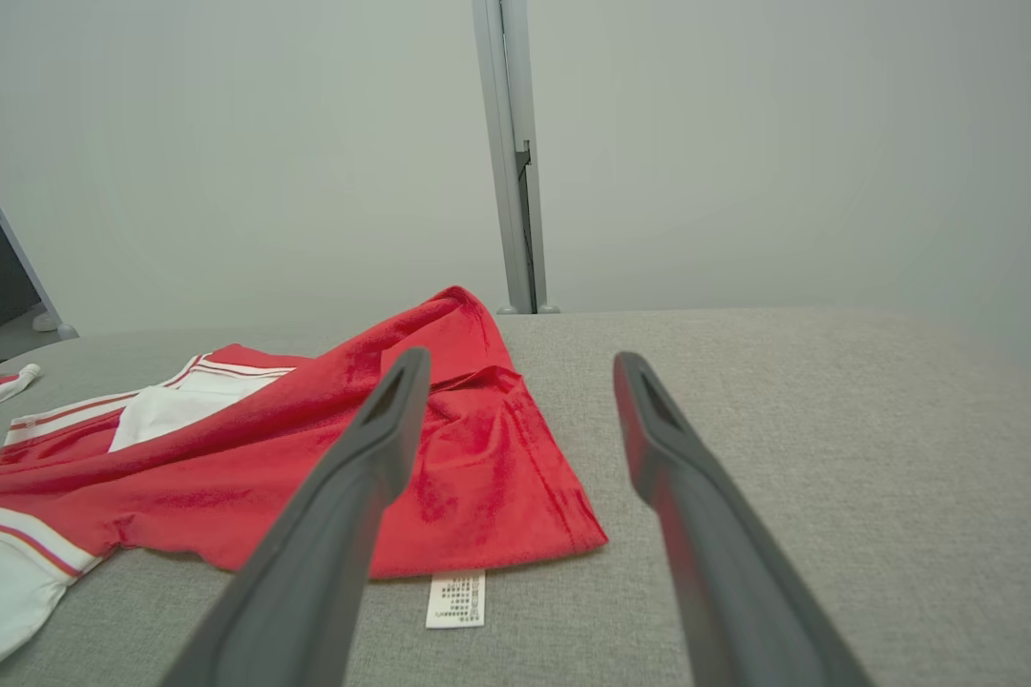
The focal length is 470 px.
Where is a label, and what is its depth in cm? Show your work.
Pixel: (455, 594)
Edge pixels: (455, 572), (455, 627)
Span in pixels = 627 − 572 = 55 px
True span ≈ 2.3 cm
Distance from the camera = focal length × true span ÷ span in pixels = 470 × 2.3 ÷ 55 = 19.7 cm
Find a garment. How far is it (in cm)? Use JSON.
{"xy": [162, 466], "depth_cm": 27.7}
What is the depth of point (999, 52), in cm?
52.2
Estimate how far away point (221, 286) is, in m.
0.841
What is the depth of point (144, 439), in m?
0.293
